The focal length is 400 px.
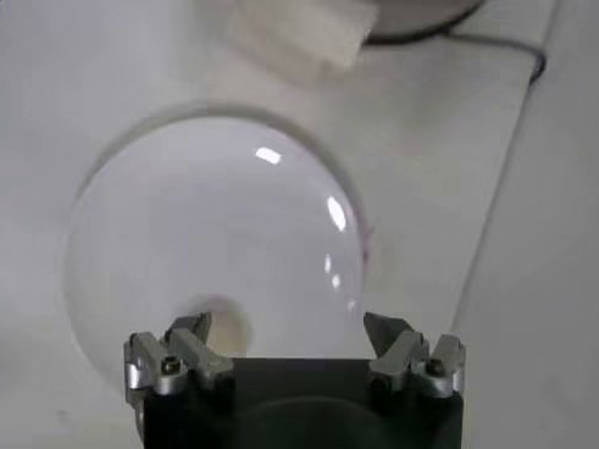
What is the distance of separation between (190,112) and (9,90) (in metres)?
0.177

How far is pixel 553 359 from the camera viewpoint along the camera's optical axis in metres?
0.392

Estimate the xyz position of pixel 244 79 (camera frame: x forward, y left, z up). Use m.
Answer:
(0.433, 0.061, 0.158)

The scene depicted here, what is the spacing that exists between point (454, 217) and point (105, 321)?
42.7cm

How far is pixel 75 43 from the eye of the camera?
38.6cm

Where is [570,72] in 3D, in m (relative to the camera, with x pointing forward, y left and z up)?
(0.492, -0.318, 0.179)

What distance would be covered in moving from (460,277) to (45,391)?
495 millimetres

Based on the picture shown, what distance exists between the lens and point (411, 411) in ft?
0.451

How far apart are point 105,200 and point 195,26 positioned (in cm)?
20.8

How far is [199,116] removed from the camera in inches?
16.59

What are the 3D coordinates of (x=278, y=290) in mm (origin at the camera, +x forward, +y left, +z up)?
(453, 24, -75)

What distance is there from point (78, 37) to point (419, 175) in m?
0.407

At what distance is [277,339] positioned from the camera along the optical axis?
1.493 ft

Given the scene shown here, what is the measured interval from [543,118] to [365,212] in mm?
246

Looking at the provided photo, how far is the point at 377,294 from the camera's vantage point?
0.491 m

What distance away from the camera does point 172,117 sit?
1.359 feet

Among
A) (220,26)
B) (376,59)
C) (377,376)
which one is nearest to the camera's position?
(377,376)

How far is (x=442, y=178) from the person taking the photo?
20.05 inches

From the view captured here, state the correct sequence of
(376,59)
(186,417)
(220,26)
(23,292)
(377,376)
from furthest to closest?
(376,59)
(220,26)
(23,292)
(377,376)
(186,417)

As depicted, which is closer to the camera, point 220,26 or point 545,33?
point 220,26

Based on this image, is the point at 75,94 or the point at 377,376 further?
the point at 75,94

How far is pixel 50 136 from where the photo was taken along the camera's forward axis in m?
0.382

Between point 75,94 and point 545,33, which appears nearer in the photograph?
point 75,94
